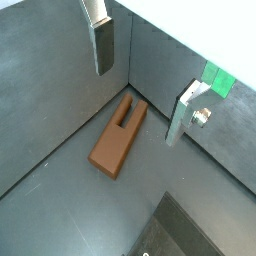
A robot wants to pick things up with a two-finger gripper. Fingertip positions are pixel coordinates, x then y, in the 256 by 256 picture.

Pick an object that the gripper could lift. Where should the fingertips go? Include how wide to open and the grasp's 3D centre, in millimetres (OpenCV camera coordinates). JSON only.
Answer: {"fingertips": [[105, 124], [138, 144]], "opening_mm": 83, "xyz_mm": [-8, 8, 343]}

